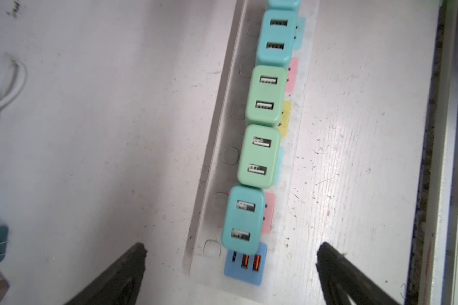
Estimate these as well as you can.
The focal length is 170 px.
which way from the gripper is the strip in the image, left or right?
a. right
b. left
b
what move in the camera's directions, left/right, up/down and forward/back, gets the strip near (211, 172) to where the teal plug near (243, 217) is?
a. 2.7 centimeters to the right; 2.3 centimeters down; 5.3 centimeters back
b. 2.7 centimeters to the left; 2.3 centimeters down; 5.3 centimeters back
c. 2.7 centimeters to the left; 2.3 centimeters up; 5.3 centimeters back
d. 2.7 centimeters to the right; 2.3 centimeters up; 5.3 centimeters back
a
